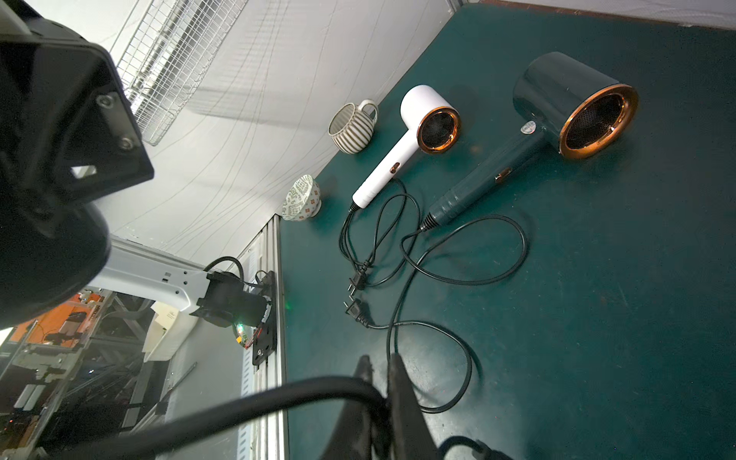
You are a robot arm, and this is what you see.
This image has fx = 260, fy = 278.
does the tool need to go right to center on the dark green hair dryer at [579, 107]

Yes

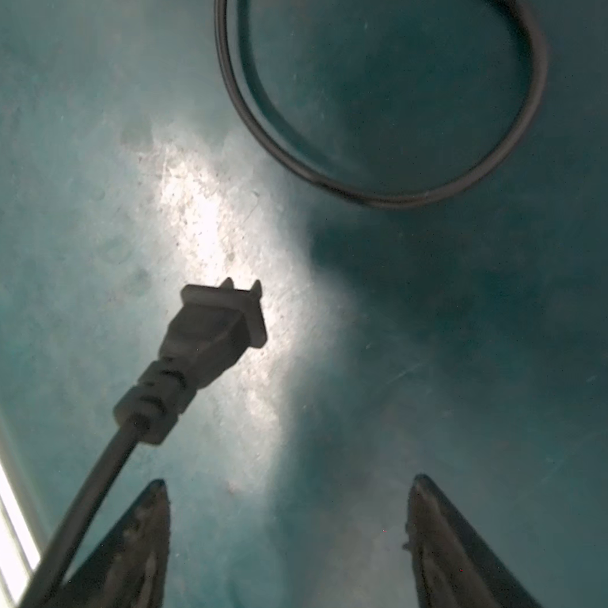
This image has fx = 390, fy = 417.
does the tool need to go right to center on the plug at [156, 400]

No

